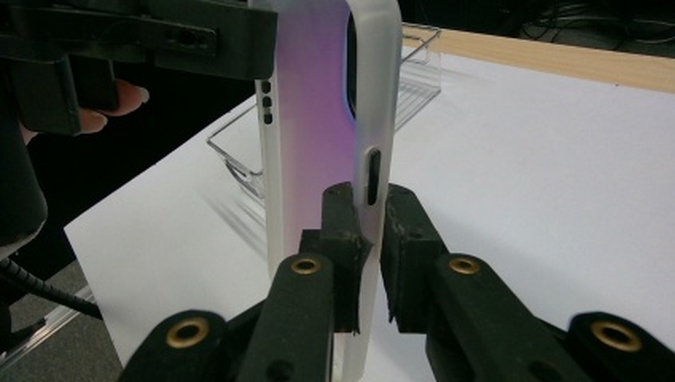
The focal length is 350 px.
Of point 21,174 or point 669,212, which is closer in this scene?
point 21,174

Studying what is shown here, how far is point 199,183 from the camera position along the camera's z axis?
411 millimetres

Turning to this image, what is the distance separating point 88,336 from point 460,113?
1.293 meters

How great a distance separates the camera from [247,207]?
0.362 meters

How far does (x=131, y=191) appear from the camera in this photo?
434 mm

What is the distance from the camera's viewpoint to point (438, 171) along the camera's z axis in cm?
32.8

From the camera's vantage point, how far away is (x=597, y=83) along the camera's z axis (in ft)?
1.153

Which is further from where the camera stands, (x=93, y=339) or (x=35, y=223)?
(x=93, y=339)

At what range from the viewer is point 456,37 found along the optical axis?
20.58 inches

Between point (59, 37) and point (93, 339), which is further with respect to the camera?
point (93, 339)

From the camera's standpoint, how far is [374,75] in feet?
0.256

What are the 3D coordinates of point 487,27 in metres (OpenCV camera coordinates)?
(0.653, -0.703, 1.487)

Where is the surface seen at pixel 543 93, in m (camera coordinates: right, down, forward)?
(0.218, -0.103, 0.363)

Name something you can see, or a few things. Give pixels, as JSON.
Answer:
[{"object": "clear package", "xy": [414, 64]}, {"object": "case", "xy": [309, 120]}]

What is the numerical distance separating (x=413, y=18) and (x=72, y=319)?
1757mm

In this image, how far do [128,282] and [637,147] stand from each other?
0.476 m

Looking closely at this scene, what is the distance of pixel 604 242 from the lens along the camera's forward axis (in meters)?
0.245

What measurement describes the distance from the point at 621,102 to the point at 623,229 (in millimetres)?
153
